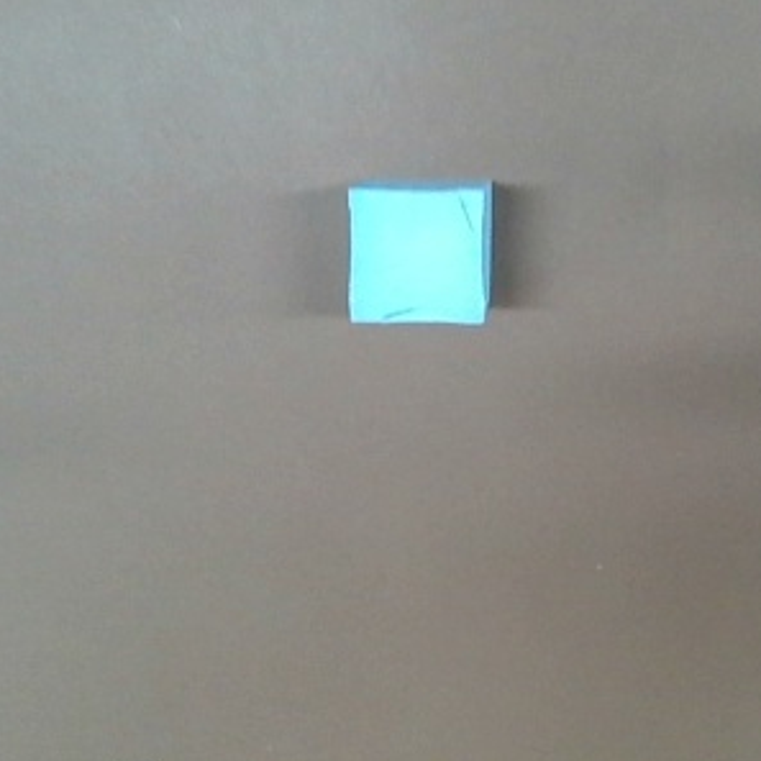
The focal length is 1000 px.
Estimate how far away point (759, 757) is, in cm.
58.8
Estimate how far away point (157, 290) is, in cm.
50.3
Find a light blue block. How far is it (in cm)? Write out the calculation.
Location: (418, 267)
Endpoints: (352, 253), (490, 253)
Size in pixels = 490 - 352 = 138 px
True size ≈ 6.1 cm
Distance = focal length · true size / size in pixels = 1000 · 6.1 / 138 = 44.2 cm
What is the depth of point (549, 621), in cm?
56.1
